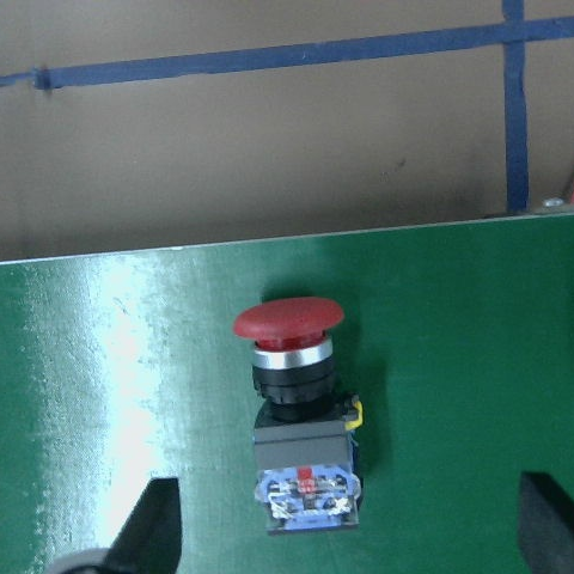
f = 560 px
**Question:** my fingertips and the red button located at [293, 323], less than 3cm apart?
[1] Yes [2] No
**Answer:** [2]

